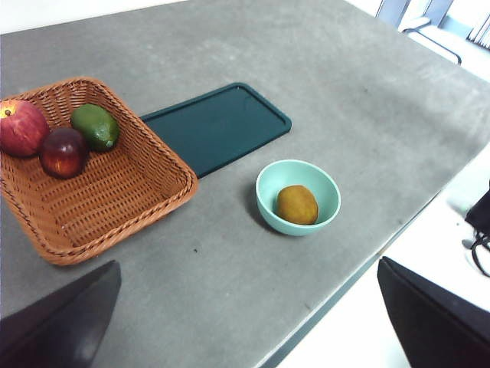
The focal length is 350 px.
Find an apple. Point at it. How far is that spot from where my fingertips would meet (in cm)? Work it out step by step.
Where the fingertips would meet: at (253, 267), depth ≈ 12.3 cm
Apple: at (22, 127), depth ≈ 45.2 cm
Forward = object depth − fingertip depth = 45.2 − 12.3 = 32.9 cm
Right of the fingertips ≈ -29.6 cm
Down from the fingertips ≈ -10.3 cm
Total distance = √(forward² + right² + down²) = √(32.9² + (-29.6)² + (-10.3)²) = 45.4 cm
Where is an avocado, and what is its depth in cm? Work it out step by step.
Position in the image: (96, 126)
Edges: (81, 106), (112, 147)
Size in the image = √((112 − 81)² + (147 − 106)²) = 51 px
True size ≈ 7.5 cm
Distance from the camera = focal length × true size ÷ size in the image = 350 × 7.5 ÷ 51 = 51.5 cm
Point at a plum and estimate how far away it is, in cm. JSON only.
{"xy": [63, 152], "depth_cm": 45.0}
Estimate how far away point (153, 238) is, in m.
0.456
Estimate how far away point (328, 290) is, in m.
0.450
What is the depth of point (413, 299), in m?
0.098
